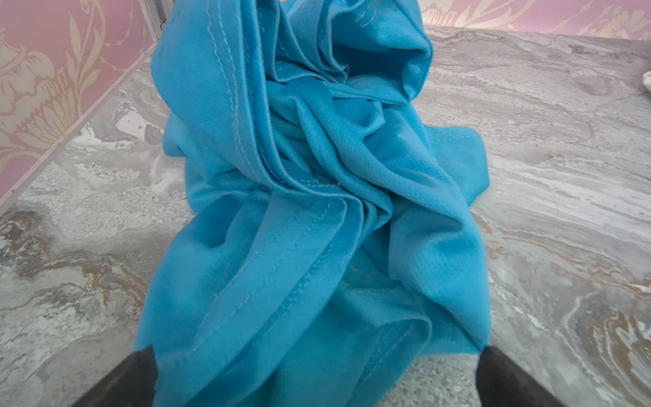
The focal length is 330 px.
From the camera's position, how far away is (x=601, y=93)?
0.283 m

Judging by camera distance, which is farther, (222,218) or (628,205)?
(628,205)

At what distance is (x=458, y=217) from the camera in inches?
4.45

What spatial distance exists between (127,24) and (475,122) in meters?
0.393

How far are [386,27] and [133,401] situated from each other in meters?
0.146

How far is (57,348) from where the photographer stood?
15.3 cm

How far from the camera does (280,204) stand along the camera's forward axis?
133 mm

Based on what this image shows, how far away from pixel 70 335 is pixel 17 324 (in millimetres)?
28

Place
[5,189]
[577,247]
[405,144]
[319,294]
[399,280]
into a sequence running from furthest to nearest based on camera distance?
[5,189], [577,247], [405,144], [399,280], [319,294]

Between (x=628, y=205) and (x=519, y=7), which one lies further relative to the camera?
(x=519, y=7)

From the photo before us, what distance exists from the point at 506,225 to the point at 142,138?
0.829 ft

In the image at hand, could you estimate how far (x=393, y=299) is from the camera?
0.133m

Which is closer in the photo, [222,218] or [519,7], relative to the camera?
[222,218]

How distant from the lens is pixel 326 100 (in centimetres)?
14.8

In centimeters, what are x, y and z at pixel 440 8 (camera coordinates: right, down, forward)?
(13.5, -21.5, 37.8)

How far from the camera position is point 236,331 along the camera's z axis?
105 mm

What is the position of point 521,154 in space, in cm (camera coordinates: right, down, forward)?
(13.9, -3.3, 23.7)

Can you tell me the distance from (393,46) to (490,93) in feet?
0.583

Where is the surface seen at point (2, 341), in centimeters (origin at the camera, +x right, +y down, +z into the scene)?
(-15.0, 6.0, 15.5)

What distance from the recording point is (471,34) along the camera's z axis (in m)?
0.345

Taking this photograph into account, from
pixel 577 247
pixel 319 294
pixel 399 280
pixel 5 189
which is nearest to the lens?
pixel 319 294

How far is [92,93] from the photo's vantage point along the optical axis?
13.25 inches

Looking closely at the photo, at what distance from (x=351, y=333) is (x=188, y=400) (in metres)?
0.061
